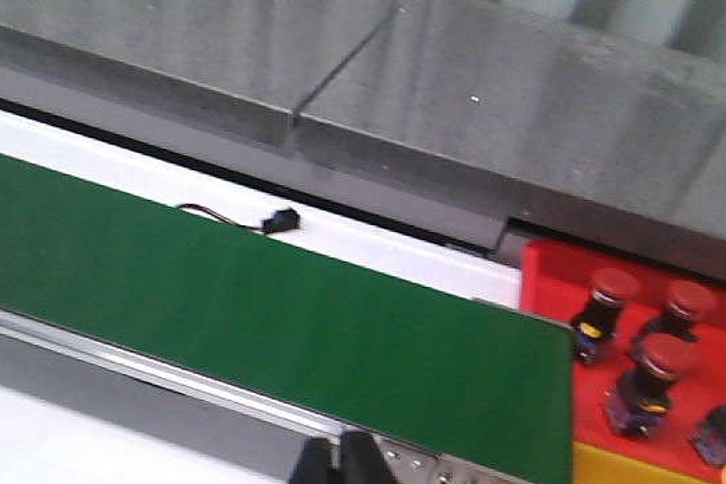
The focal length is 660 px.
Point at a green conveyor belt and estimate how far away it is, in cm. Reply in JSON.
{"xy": [434, 369], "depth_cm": 42.0}
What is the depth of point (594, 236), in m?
0.603
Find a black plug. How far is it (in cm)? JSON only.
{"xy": [285, 220], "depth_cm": 63.0}
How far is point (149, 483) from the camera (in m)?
0.403
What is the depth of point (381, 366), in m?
0.414
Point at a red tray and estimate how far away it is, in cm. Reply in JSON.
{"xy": [556, 267], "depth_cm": 63.5}
